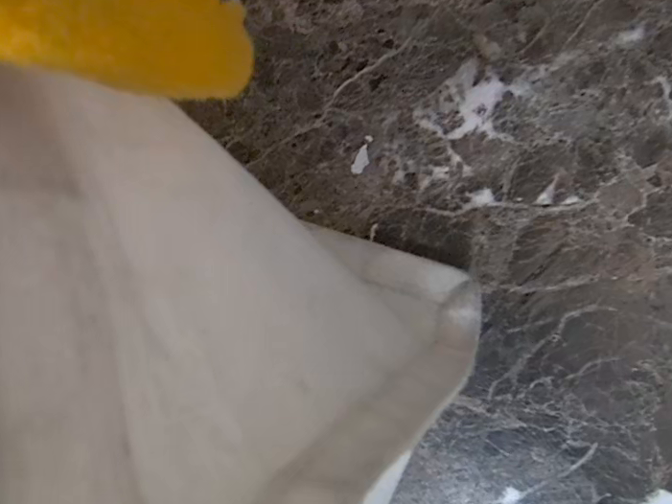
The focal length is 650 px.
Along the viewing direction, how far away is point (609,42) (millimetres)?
277 mm
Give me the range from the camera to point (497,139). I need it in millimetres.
277 mm
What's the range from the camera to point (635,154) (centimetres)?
27.7 cm
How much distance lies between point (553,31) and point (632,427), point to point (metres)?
0.145 m
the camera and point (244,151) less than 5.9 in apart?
no
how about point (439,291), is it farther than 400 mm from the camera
no
